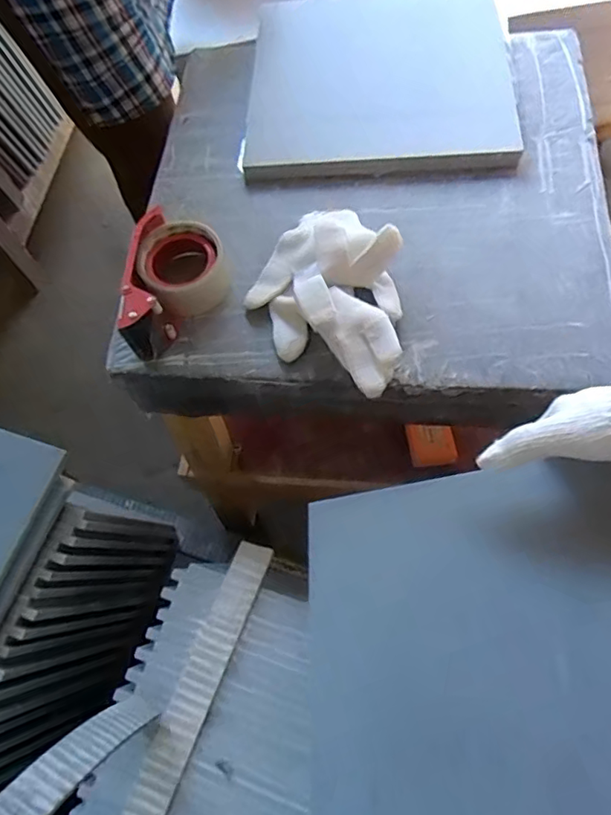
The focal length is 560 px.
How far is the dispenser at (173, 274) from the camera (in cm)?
55.9
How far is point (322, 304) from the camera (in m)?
0.516
